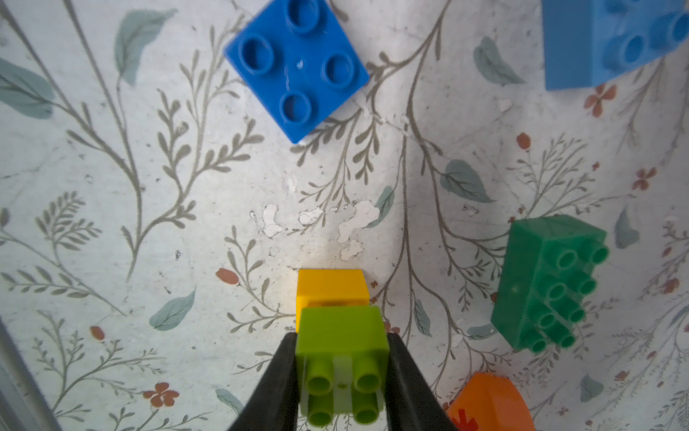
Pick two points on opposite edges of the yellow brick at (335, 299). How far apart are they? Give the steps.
Actual size ≈ 3.2 cm
Edge pixels: (296, 299), (369, 299)
Apparent size = 369 - 296 = 73 px
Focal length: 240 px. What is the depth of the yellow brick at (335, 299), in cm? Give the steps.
Depth = focal length * actual size / apparent size = 240 * 3.2 / 73 = 10.5 cm
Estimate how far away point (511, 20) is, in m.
0.093
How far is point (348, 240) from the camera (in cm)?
11.7
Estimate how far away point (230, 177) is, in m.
0.100
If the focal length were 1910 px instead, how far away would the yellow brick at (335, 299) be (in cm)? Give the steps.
Depth = focal length * actual size / apparent size = 1910 * 3.2 / 73 = 83.7 cm
